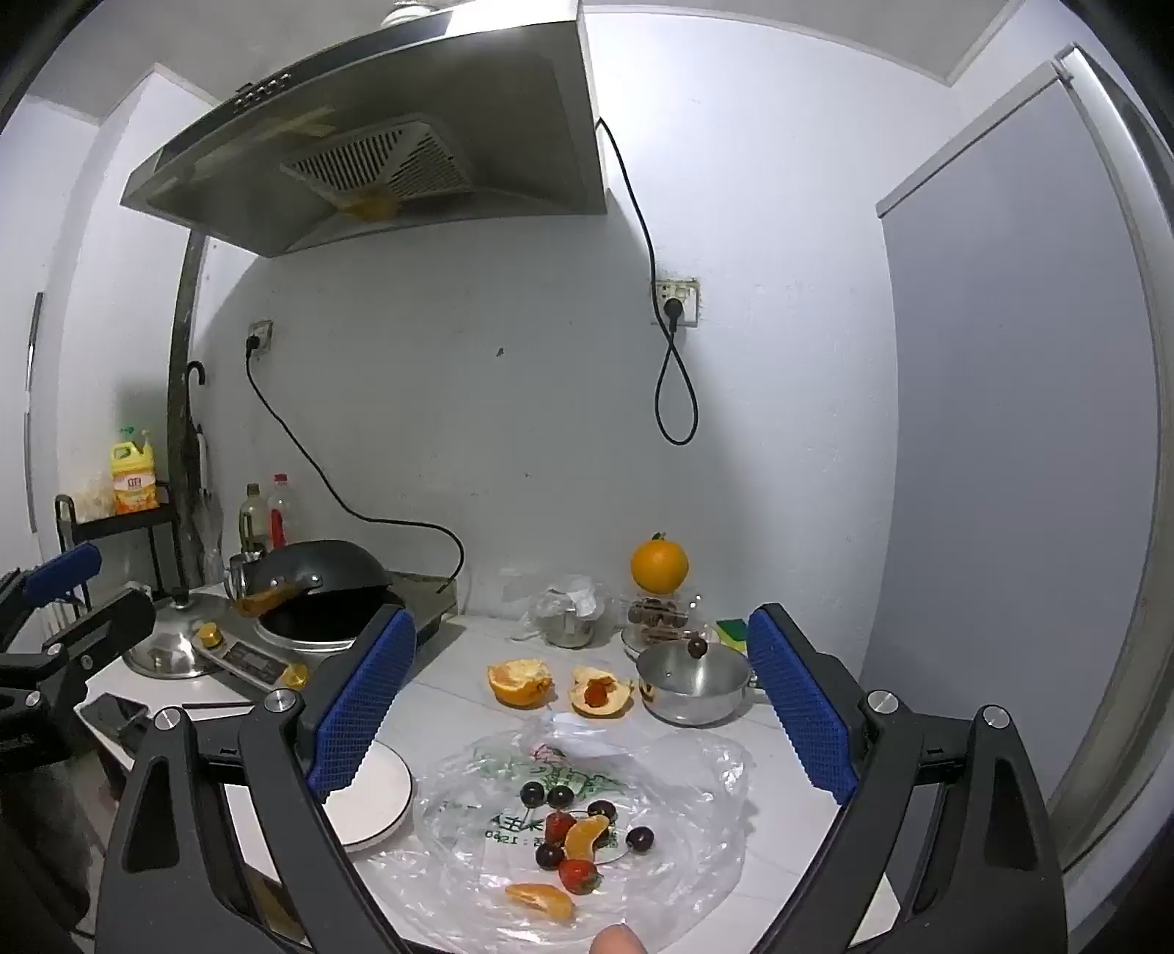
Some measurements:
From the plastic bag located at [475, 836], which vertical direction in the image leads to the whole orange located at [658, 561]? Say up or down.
up
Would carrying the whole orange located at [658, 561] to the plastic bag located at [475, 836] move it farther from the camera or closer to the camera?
closer
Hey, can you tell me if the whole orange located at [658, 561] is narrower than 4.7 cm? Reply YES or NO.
NO
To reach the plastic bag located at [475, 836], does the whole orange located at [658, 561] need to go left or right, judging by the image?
left
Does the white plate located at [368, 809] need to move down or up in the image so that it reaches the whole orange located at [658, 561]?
up
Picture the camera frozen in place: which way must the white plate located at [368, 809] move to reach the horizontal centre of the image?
right
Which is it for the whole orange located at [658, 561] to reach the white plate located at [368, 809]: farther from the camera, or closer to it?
closer
